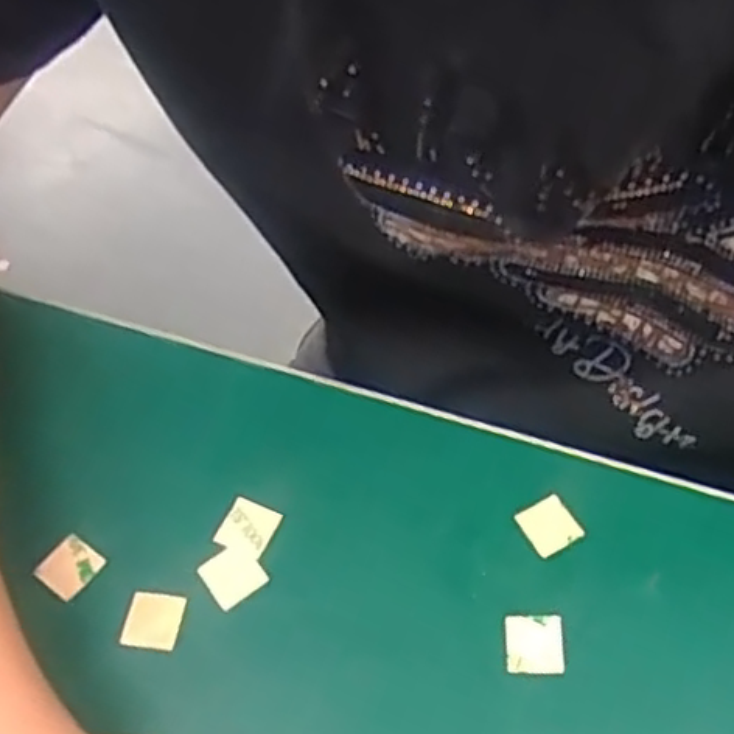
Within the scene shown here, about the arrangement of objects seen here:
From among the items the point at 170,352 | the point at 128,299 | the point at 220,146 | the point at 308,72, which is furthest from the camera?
the point at 128,299

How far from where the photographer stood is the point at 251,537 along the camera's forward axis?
0.951 feet

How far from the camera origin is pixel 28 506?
0.305 meters

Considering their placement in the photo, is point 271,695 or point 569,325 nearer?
point 271,695

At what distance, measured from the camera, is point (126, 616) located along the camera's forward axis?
279mm

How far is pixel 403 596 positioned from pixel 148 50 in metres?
0.169

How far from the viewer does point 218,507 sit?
29.7 centimetres

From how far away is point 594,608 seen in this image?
10.76 inches

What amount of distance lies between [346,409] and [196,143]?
3.75 inches

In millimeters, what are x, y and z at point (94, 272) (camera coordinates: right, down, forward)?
(-259, -90, 920)

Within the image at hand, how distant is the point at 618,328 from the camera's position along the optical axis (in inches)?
11.90

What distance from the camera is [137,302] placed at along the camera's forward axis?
948 millimetres

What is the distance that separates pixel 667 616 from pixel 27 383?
21.4cm

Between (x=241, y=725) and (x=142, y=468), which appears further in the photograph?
(x=142, y=468)

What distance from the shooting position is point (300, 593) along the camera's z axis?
28.1cm

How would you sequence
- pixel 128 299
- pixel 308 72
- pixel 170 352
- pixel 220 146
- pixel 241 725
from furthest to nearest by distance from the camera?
1. pixel 128 299
2. pixel 170 352
3. pixel 220 146
4. pixel 241 725
5. pixel 308 72

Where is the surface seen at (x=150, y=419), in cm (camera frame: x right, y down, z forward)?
(-7.0, 1.7, 31.6)

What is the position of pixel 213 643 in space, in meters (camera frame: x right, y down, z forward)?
(-0.043, 0.077, 0.274)

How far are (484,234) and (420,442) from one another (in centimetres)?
7.7

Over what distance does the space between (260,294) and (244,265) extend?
0.035 metres

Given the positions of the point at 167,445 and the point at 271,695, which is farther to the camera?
the point at 167,445

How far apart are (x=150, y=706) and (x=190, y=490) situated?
65 millimetres

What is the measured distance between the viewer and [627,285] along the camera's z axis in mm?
286
